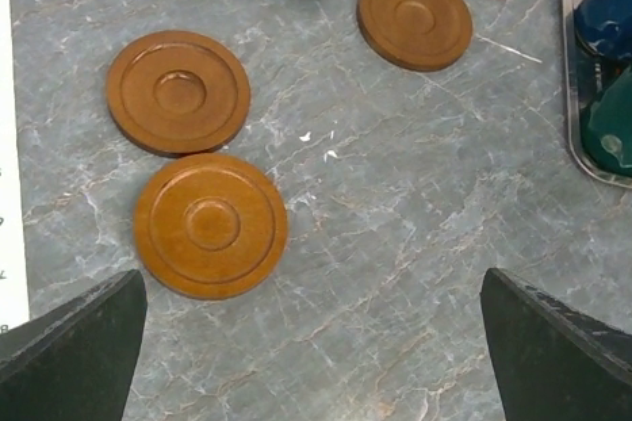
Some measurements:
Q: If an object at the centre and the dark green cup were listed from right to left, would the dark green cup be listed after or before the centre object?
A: before
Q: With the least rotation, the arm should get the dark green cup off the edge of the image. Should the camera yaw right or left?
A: left
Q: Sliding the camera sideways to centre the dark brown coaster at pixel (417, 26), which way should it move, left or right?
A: right
